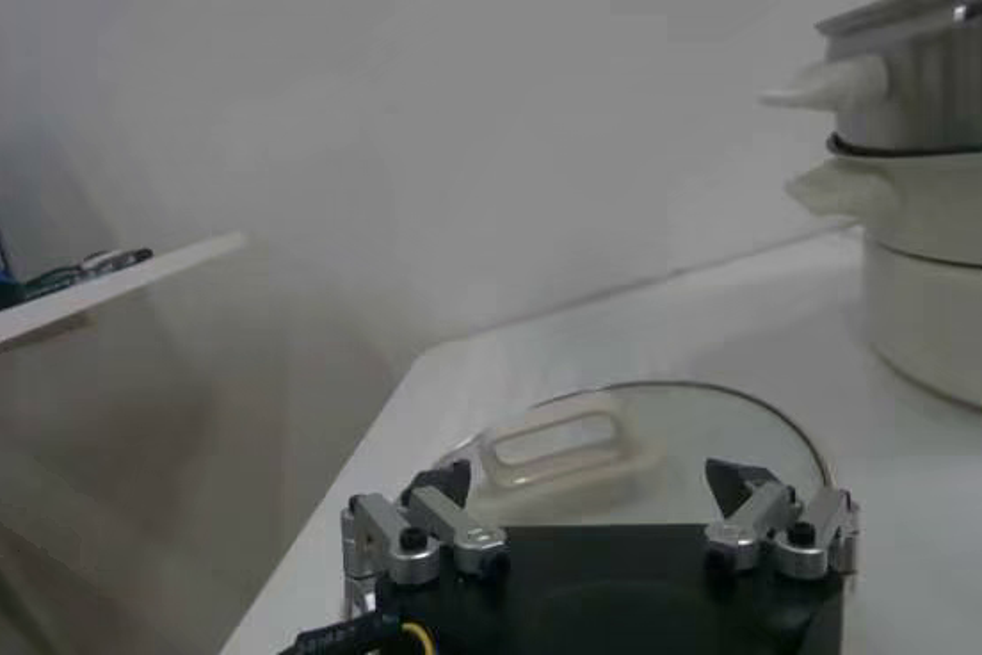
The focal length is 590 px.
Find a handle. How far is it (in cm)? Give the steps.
Pixel: (844, 84)
Edges: (762, 99), (888, 77)
Size in pixels = sqrt((888 - 762)**2 + (99 - 77)**2) = 128 px
Physical size ~ 6.8 cm
Distance from the camera = focal length * physical size / size in pixels = 590 * 6.8 / 128 = 31.3 cm
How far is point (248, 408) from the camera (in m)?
0.793
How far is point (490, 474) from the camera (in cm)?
33.5
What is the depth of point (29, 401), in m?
0.808
